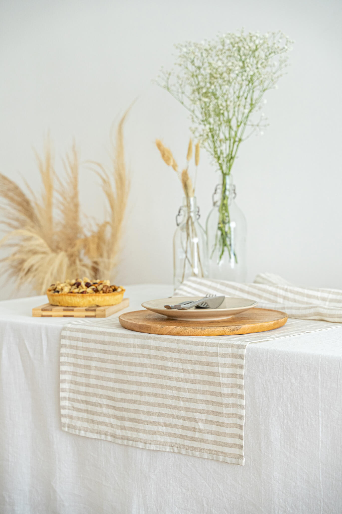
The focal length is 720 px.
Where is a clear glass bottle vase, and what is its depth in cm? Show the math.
Pixel: (226, 235)
Opposite edges: (223, 175), (229, 280)
Apparent span = √((229 - 223)² + (280 - 175)²) = 105 px
Physical span ≈ 26.6 cm
Depth = focal length · physical span / apparent span = 720 · 26.6 / 105 = 182.4 cm
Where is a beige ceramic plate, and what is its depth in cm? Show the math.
Pixel: (200, 313)
Opposite edges: (142, 306), (256, 305)
Apparent span = √((256 - 142)² + (306 - 305)²) = 114 px
Physical span ≈ 21.0 cm
Depth = focal length · physical span / apparent span = 720 · 21.0 / 114 = 132.6 cm
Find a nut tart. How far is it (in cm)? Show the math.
Pixel: (84, 293)
Opposite edges: (46, 293), (124, 292)
Apparent span = √((124 - 46)² + (293 - 292)²) = 78 px
Physical span ≈ 16.8 cm
Depth = focal length · physical span / apparent span = 720 · 16.8 / 78 = 155.1 cm
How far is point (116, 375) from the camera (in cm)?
130.6
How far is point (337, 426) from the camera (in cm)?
113.3
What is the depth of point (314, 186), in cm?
205.8
